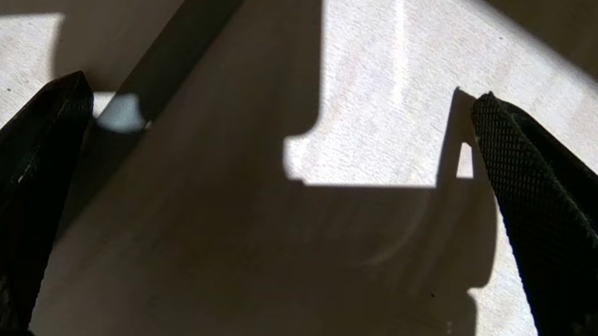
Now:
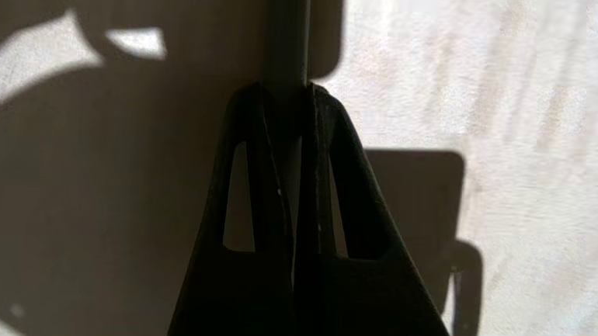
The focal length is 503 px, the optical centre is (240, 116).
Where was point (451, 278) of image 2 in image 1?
out of view
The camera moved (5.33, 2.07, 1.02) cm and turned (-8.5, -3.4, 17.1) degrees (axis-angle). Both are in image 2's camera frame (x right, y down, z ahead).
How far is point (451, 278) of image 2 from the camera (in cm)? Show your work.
Match in image 1: out of view, so can't triangulate
Estimated depth ≈ 13.4 cm
